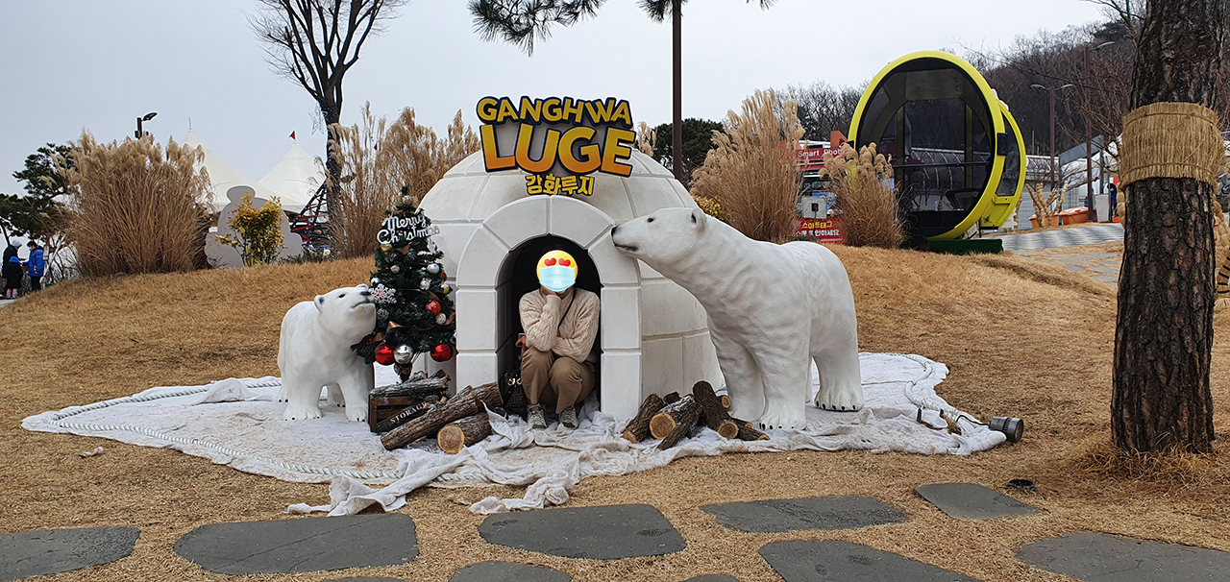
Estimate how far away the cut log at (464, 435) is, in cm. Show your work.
Endpoints: (438, 446), (488, 419)
Real size ≈ 30.4 cm
Apparent size = √((488 − 438)² + (446 − 419)²) = 57 px
Focal length ≈ 820 px
Depth = focal length × real size ÷ apparent size = 820 × 30.4 ÷ 57 = 437.3 cm
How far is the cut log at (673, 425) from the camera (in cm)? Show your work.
Endpoints: (653, 436), (701, 406)
Real size ≈ 30.8 cm
Apparent size = √((701 − 653)² + (436 − 406)²) = 57 px
Depth = focal length × real size ÷ apparent size = 820 × 30.8 ÷ 57 = 443.1 cm
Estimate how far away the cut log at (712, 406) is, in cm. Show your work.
Endpoints: (695, 383), (732, 439)
Real size ≈ 37.6 cm
Apparent size = √((732 − 695)² + (439 − 383)²) = 67 px
Depth = focal length × real size ÷ apparent size = 820 × 37.6 ÷ 67 = 460.2 cm
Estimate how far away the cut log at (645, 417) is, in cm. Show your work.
Endpoints: (662, 397), (630, 442)
Real size ≈ 29.8 cm
Apparent size = √((662 − 630)² + (442 − 397)²) = 55 px
Depth = focal length × real size ÷ apparent size = 820 × 29.8 ÷ 55 = 444.3 cm
